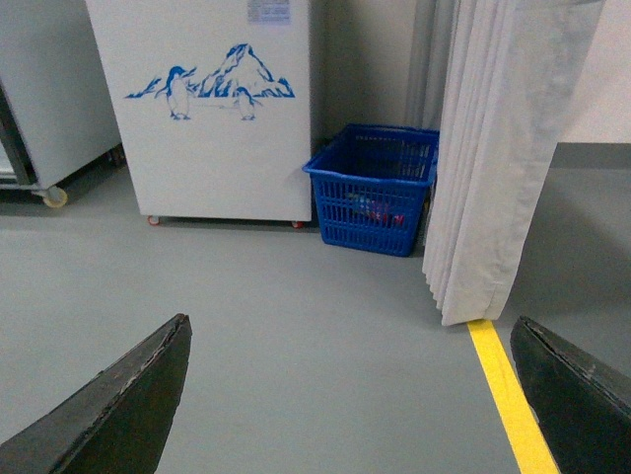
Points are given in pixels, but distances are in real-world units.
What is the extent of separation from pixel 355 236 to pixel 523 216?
479 millimetres

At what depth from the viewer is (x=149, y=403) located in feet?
0.260

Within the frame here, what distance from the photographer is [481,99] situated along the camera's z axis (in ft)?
2.067

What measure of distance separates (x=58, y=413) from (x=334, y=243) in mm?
1068

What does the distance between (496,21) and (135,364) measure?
677 millimetres

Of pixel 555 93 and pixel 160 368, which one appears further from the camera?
pixel 555 93

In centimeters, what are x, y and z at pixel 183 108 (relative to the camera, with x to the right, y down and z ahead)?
(-32.8, -33.2, 97.1)

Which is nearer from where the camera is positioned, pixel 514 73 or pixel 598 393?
pixel 598 393

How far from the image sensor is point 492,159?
639mm

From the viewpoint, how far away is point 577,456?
0.079 m

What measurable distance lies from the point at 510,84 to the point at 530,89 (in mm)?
32

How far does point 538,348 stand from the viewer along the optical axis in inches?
3.47

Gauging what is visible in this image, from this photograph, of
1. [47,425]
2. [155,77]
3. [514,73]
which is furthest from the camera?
[155,77]

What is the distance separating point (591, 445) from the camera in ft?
0.246

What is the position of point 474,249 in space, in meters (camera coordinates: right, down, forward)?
(0.291, 0.014, 0.718)

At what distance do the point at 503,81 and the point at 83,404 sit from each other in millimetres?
658

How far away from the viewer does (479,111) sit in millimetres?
637

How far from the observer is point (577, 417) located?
0.078 metres

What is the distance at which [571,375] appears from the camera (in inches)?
3.10

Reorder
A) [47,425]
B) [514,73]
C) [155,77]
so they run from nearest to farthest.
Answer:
[47,425], [514,73], [155,77]

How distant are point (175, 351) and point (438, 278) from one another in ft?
2.627

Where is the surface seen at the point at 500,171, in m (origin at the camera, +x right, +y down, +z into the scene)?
(0.304, -0.116, 0.644)

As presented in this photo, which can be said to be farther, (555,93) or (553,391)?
(555,93)
